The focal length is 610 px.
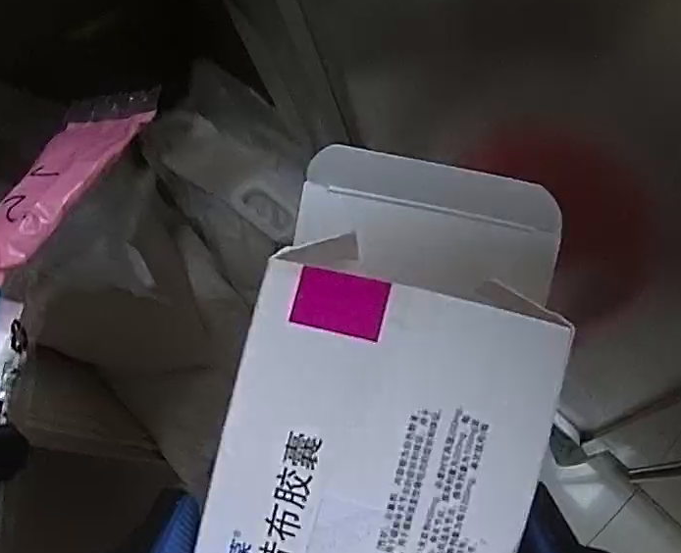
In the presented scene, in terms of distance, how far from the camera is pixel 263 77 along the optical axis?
0.45 metres

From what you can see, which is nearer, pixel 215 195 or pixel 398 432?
pixel 398 432

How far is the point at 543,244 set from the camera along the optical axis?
0.356ft

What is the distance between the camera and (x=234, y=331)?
2.104ft

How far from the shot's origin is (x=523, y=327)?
9.7 cm

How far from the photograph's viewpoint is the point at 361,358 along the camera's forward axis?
0.320ft

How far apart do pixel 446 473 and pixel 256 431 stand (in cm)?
3.2

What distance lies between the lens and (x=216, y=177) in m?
0.53

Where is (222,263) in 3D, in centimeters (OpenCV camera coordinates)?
(-12.2, -1.5, 61.3)

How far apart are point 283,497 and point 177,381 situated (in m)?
0.57

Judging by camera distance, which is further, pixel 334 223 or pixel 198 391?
pixel 198 391

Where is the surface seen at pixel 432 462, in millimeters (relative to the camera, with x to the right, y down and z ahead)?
(15, 30, 93)

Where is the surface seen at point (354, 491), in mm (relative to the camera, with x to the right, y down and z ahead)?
(2, 35, 92)

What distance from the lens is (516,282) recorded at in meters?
0.11

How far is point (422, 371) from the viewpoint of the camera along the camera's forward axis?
0.317 ft

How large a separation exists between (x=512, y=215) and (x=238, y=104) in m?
0.42

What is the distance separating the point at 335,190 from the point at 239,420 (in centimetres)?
5.0

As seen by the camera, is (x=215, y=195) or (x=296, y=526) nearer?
(x=296, y=526)

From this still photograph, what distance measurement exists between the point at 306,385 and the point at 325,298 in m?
0.01

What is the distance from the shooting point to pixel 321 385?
0.10 meters
